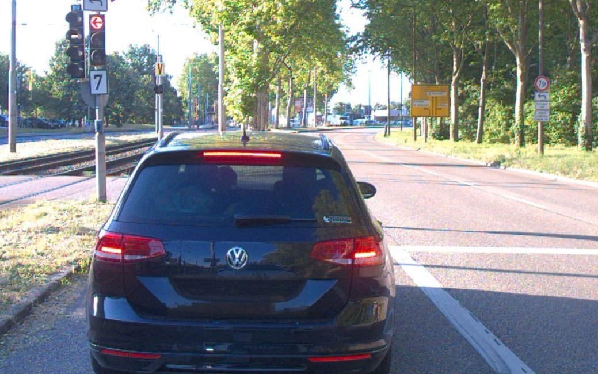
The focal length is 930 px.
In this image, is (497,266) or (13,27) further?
(13,27)

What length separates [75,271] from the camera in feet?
29.3

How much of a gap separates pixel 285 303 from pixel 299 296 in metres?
0.09

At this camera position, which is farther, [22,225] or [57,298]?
[22,225]

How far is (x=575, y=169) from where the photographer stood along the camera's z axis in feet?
96.3

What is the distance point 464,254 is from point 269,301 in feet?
22.6

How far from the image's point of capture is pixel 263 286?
482 cm

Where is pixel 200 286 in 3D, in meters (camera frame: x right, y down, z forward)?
(-0.51, 0.48, 4.81)

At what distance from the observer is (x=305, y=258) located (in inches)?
188

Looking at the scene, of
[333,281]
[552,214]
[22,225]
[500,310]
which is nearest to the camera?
[333,281]

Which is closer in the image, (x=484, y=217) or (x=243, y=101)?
(x=484, y=217)

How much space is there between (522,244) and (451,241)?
939 millimetres

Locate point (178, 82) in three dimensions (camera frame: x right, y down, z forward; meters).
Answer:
(-3.62, -2.98, 27.59)

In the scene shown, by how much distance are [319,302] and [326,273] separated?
0.48 feet

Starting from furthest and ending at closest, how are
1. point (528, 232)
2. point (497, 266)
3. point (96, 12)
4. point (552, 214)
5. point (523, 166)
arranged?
point (523, 166) > point (552, 214) > point (96, 12) > point (528, 232) > point (497, 266)

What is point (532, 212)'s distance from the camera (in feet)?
55.7

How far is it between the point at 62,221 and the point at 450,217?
6537mm

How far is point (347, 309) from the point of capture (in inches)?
192

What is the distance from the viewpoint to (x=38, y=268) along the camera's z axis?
8.76 metres

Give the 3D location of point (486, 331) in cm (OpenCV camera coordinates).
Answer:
(143, 105, 724)

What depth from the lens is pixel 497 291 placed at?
8800 mm

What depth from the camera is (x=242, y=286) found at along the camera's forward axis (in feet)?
15.6

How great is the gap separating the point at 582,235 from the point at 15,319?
9.21m
